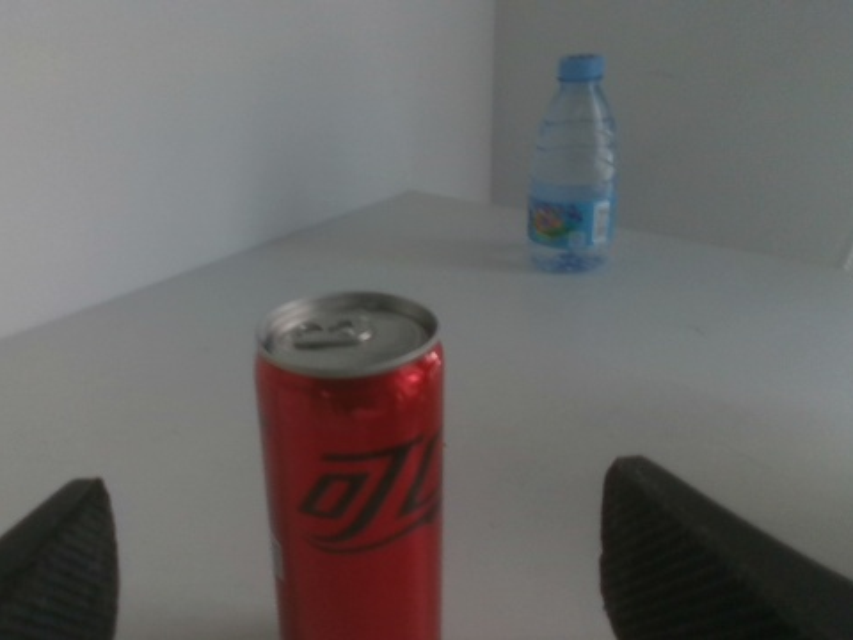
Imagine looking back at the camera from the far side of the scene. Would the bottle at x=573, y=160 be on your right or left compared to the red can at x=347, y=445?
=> left
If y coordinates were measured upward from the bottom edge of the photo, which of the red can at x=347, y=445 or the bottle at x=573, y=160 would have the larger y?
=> the bottle
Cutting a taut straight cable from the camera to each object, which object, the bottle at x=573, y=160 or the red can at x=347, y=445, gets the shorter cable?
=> the red can
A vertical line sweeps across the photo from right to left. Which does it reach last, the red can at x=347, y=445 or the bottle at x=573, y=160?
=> the red can
